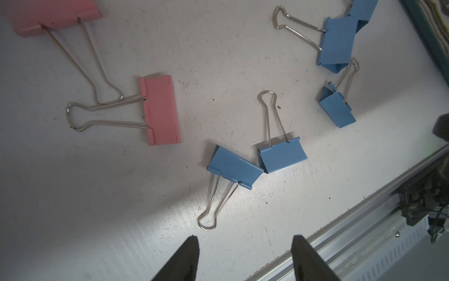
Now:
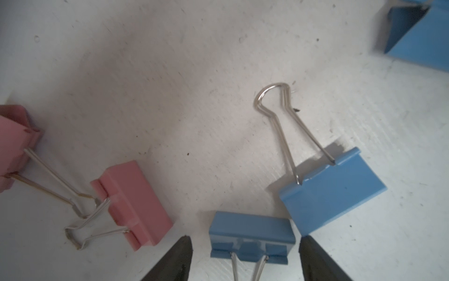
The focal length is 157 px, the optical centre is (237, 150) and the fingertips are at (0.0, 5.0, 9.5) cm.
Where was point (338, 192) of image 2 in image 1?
[287, 155]
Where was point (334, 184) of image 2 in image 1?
[286, 150]
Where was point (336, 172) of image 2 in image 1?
[288, 145]
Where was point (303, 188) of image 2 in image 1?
[272, 148]
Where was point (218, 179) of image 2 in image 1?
[225, 124]
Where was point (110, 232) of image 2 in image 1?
[124, 124]
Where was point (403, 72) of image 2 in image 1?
[322, 115]
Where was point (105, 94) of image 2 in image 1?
[172, 30]
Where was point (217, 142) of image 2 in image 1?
[234, 102]
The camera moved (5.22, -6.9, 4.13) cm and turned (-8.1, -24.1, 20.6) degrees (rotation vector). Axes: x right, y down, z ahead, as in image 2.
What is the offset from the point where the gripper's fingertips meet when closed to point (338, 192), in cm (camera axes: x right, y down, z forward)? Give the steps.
Same point in image 1: (287, 155)
Lens distortion: small
With the camera's turn undone = (287, 155) rotated by (8.1, 24.1, -20.6) degrees = (371, 94)
Disparity in y = 94 - 192 = -98 px
Pixels from centre = 94 - 150 = -56 px
Depth = (focal length * move down - pixels from centre * move ahead) / disparity = (157 * (-6.9) - (-56) * 4.13) / (-98) = (-1083.3 - (-231.28)) / (-98) = -852.02 / (-98) = 8.7 cm
Right of the camera: about 5.5 cm
Down from the camera: about 2.1 cm
Offset = (right, down, depth) - fingertips = (5.5, 2.1, 8.7) - (0.0, 5.0, 9.5) = (5.5, -2.9, -0.8) cm
Is that point where the fingertips would close? no
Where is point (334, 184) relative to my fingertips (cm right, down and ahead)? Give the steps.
Same point in image 1: (286, 150)
Lens distortion: small
With the camera's turn undone = (286, 150) rotated by (8.1, 24.1, -20.6) degrees = (367, 88)
Disparity in y = 88 - 184 = -96 px
Pixels from centre = 88 - 150 = -62 px
Depth = (focal length * move down - pixels from centre * move ahead) / disparity = (157 * (-6.9) - (-62) * 4.13) / (-96) = (-1083.3 - (-256.06)) / (-96) = -827.24 / (-96) = 8.6 cm
Right of the camera: about 5.2 cm
Down from the camera: about 1.7 cm
Offset = (right, down, depth) - fingertips = (5.2, 1.7, 8.6) - (0.0, 5.0, 9.5) = (5.2, -3.3, -0.9) cm
Is that point where the fingertips would close? no
